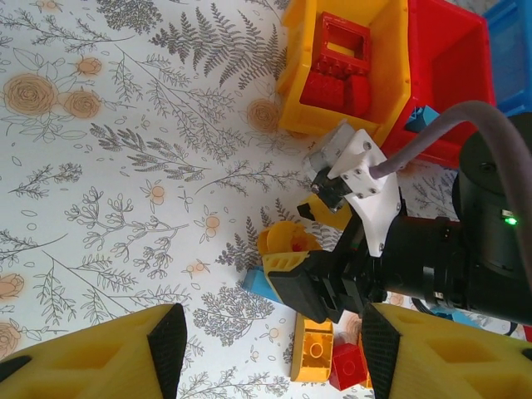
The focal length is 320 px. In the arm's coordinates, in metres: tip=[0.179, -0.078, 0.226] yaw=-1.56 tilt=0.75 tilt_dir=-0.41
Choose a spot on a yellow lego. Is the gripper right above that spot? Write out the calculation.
Yellow lego: at (312, 341)
Where the gripper would land: (188, 288)
Gap right in the picture: about 0.113 m
Gap up in the picture: about -0.050 m
Picture right, in the arm's axes = (cos(yaw), sin(yaw)) = (cos(-1.56), sin(-1.56)) = (0.011, -1.000)
Picture up, in the arm's axes = (-sin(yaw), cos(yaw)) = (1.000, 0.011)
Move = gap right * picture right + gap up * picture up = 0.113 * (0.011, -1.000) + (-0.050) * (1.000, 0.011) = (-0.049, -0.114) m
Goal = tip + move = (0.179, -0.078) + (-0.049, -0.114) = (0.130, -0.192) m
Distance to move = sqrt((-0.049)^2 + (-0.114)^2) = 0.124 m
Lined up (within 0.02 m)? 0.124 >= 0.02, so no
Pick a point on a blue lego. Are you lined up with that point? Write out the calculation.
Blue lego: at (255, 283)
Where the gripper would land: (188, 288)
Gap right in the picture: about 0.053 m
Gap up in the picture: about 0.004 m
Picture right, in the arm's axes = (cos(yaw), sin(yaw)) = (cos(-1.56), sin(-1.56)) = (0.011, -1.000)
Picture up, in the arm's axes = (-sin(yaw), cos(yaw)) = (1.000, 0.011)
Move = gap right * picture right + gap up * picture up = 0.053 * (0.011, -1.000) + 0.004 * (1.000, 0.011) = (0.005, -0.053) m
Goal = tip + move = (0.179, -0.078) + (0.005, -0.053) = (0.184, -0.131) m
Distance to move = sqrt(0.005^2 + (-0.053)^2) = 0.053 m
Lined up (within 0.02 m)? 0.053 >= 0.02, so no
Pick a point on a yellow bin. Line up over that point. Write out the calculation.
Yellow bin: at (385, 17)
Where the gripper would land: (188, 288)
Gap right in the picture: about 0.201 m
Gap up in the picture: about 0.296 m
Picture right, in the arm's axes = (cos(yaw), sin(yaw)) = (cos(-1.56), sin(-1.56)) = (0.011, -1.000)
Picture up, in the arm's axes = (-sin(yaw), cos(yaw)) = (1.000, 0.011)
Move = gap right * picture right + gap up * picture up = 0.201 * (0.011, -1.000) + 0.296 * (1.000, 0.011) = (0.298, -0.198) m
Goal = tip + move = (0.179, -0.078) + (0.298, -0.198) = (0.477, -0.276) m
Distance to move = sqrt(0.298^2 + (-0.198)^2) = 0.358 m
Already lined up (within 0.02 m)? 0.358 >= 0.02, so no
